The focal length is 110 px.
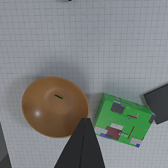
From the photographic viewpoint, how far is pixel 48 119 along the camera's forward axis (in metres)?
0.271

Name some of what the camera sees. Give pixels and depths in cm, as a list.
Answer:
- box (122, 120): 22.3 cm
- bowl (54, 108): 27.3 cm
- bolt (59, 97): 26.0 cm

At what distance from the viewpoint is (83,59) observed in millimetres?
239

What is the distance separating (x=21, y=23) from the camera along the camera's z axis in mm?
235

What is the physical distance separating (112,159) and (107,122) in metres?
0.148

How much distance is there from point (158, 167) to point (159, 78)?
253 millimetres

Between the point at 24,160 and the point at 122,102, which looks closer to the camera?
the point at 122,102

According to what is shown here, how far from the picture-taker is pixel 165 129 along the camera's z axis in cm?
26.2

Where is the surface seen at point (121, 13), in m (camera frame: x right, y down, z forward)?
(0.072, -0.135, 0.209)

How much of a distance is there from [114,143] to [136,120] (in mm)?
109

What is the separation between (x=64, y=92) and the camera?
0.259 meters

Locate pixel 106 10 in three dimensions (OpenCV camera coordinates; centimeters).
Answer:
(4.3, -14.0, 21.1)

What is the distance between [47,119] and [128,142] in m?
0.190

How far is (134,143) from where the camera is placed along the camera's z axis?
0.769 feet

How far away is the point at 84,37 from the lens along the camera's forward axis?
22.8cm

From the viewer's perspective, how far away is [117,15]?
0.691 ft

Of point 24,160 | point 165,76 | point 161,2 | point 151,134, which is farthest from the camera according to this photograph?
point 24,160

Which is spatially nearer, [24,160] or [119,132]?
[119,132]
